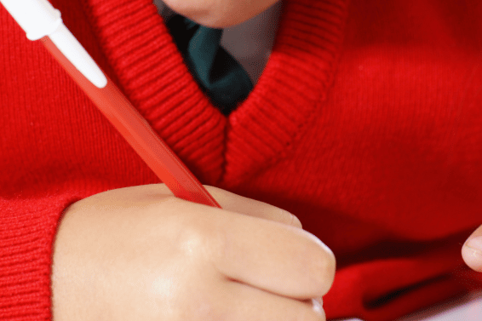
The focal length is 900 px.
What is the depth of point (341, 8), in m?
0.313
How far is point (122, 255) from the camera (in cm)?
23.0
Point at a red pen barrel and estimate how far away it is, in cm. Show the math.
Pixel: (138, 134)
Edges: (44, 37), (209, 205)
Apparent size = √((209 − 44)² + (205 − 37)²) = 235 px
Actual size ≈ 6.1 cm
Depth = focal length × actual size ÷ apparent size = 900 × 6.1 ÷ 235 = 23.4 cm
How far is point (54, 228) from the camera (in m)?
0.245
